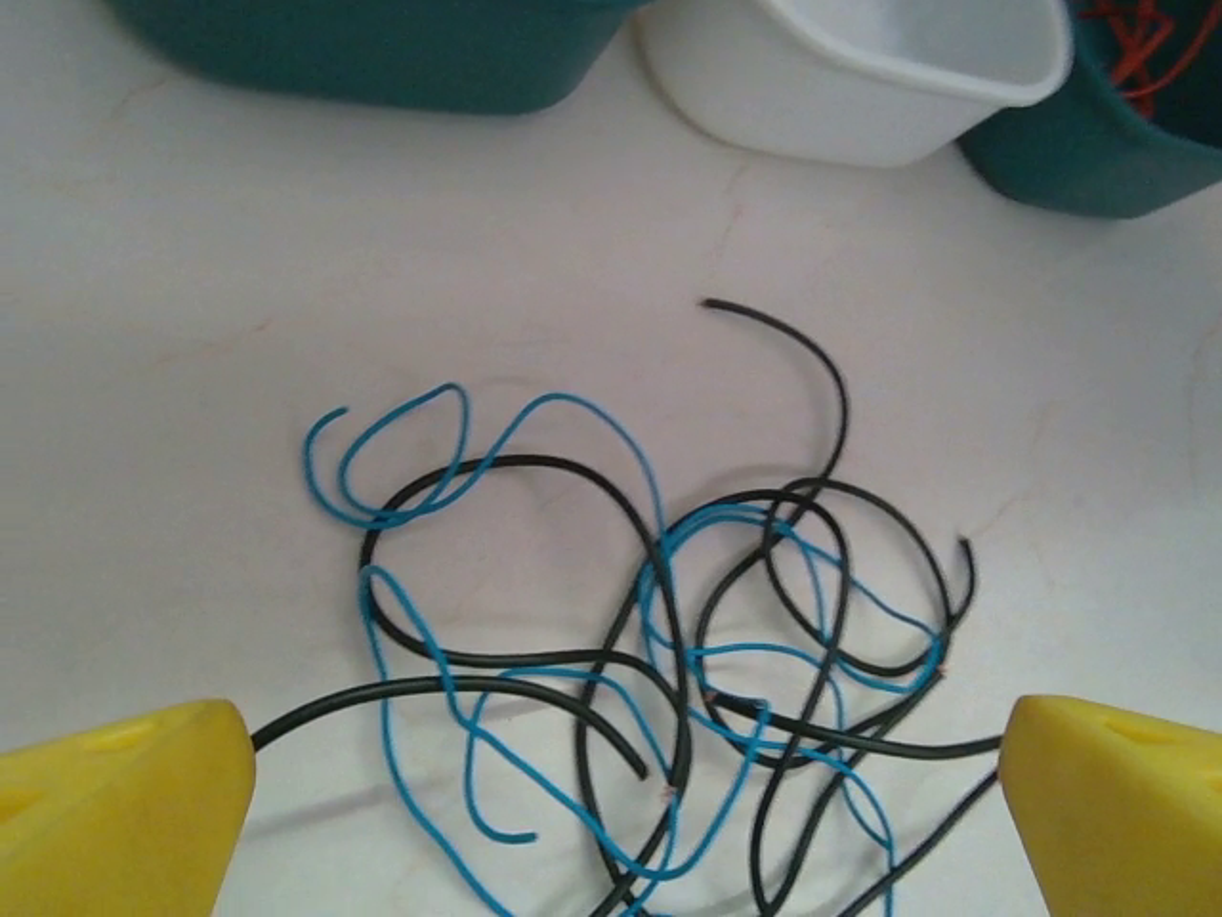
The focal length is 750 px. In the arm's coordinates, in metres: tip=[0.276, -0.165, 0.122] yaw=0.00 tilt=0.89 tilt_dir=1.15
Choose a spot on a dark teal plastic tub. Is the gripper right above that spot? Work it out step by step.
Dark teal plastic tub: pixel (451, 56)
Where the gripper would land: (432, 732)
Offset right in the image: about -0.016 m (measured in the arm's xy plane; from this camera angle, the point appears right of the landing spot)
Offset up in the image: about 0.167 m
Image right, in the arm's axes = (cos(yaw), sin(yaw)) = (cos(0.00), sin(0.00)) = (1.000, 0.000)
Image up, in the arm's axes = (-sin(yaw), cos(yaw)) = (0.000, 1.000)
Move = offset right * image right + offset up * image up = -0.016 * (1.000, 0.000) + 0.167 * (0.000, 1.000) = (-0.016, 0.167) m
New position = tip + move = (0.276, -0.165) + (-0.016, 0.167) = (0.260, 0.002) m
Distance to move = sqrt((-0.016)^2 + 0.167^2) = 0.168 m
Lined up (within 0.02 m)? 0.168 >= 0.02, so no
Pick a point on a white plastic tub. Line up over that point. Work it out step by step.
White plastic tub: pixel (842, 81)
Where the gripper would land: (432, 732)
Offset right in the image: about 0.103 m
Offset up in the image: about 0.193 m
Image right, in the arm's axes = (cos(yaw), sin(yaw)) = (cos(0.00), sin(0.00)) = (1.000, 0.000)
Image up, in the arm's axes = (-sin(yaw), cos(yaw)) = (0.000, 1.000)
Move = offset right * image right + offset up * image up = 0.103 * (1.000, 0.000) + 0.193 * (0.000, 1.000) = (0.103, 0.193) m
New position = tip + move = (0.276, -0.165) + (0.103, 0.193) = (0.379, 0.028) m
Distance to move = sqrt(0.103^2 + 0.193^2) = 0.219 m
Lined up before moving (within 0.02 m)? 0.219 >= 0.02, so no
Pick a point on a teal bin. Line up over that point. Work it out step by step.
Teal bin: pixel (1075, 153)
Where the gripper would land: (432, 732)
Offset right in the image: about 0.240 m
Offset up in the image: about 0.222 m
Image right, in the arm's axes = (cos(yaw), sin(yaw)) = (cos(0.00), sin(0.00)) = (1.000, 0.000)
Image up, in the arm's axes = (-sin(yaw), cos(yaw)) = (0.000, 1.000)
Move = offset right * image right + offset up * image up = 0.240 * (1.000, 0.000) + 0.222 * (0.000, 1.000) = (0.240, 0.222) m
New position = tip + move = (0.276, -0.165) + (0.240, 0.222) = (0.516, 0.057) m
Distance to move = sqrt(0.240^2 + 0.222^2) = 0.327 m
Lined up before moving (within 0.02 m)? 0.327 >= 0.02, so no
